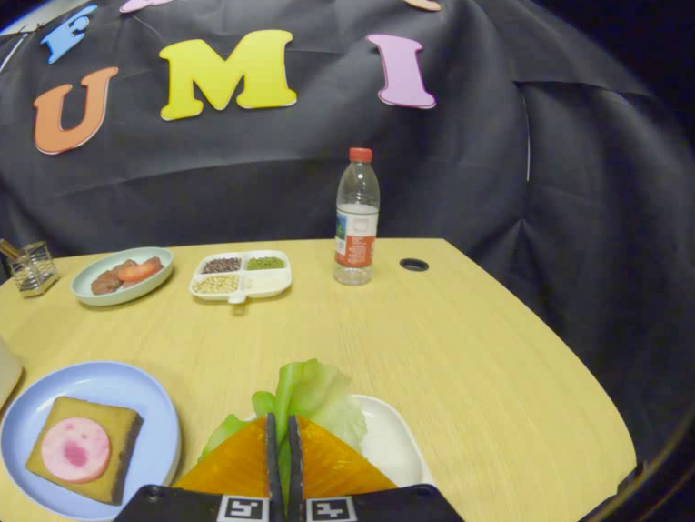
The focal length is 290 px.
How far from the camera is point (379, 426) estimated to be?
0.203 meters

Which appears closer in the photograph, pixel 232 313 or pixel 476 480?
pixel 476 480

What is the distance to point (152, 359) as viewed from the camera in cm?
25.7

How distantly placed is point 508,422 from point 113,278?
24.68 inches

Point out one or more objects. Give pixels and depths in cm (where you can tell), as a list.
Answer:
- leafy greens (315, 395)
- green plate (124, 275): 40.6 cm
- glass holder (34, 267)
- wooden table (478, 349): 31.5 cm
- water bottle (356, 217)
- blue plate (104, 386): 18.7 cm

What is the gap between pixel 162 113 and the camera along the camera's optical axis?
0.558 meters

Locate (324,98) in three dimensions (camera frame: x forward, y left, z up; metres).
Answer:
(0.641, 0.034, 0.482)

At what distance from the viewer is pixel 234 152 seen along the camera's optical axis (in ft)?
2.139

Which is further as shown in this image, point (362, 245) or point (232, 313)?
point (362, 245)

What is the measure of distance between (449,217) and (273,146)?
535 millimetres

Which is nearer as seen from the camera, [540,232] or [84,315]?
[84,315]

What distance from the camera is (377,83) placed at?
637mm

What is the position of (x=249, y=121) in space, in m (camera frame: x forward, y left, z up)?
(0.632, 0.225, 0.414)

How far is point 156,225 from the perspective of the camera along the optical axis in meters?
0.654

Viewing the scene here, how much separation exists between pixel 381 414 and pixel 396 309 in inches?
7.98

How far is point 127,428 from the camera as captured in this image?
0.467ft

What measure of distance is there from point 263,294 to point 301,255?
186 millimetres

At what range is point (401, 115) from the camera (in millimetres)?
686
